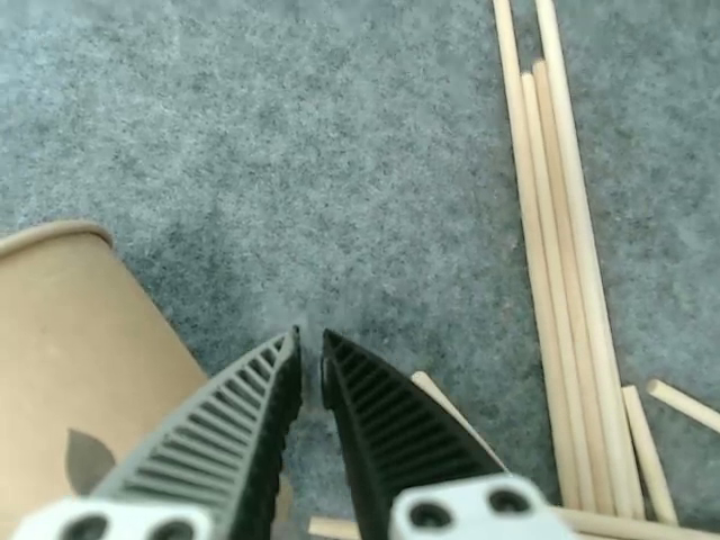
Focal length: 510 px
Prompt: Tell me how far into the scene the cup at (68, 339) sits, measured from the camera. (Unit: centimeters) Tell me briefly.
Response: Around 10.6cm.

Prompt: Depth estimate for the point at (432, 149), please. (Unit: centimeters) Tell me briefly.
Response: It's about 18.1cm away.

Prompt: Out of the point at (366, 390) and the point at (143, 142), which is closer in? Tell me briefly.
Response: The point at (366, 390), I think.

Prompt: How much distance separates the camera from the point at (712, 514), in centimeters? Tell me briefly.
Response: The camera is 16.7cm from the point at (712, 514).

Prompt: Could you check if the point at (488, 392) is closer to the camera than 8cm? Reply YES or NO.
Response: NO

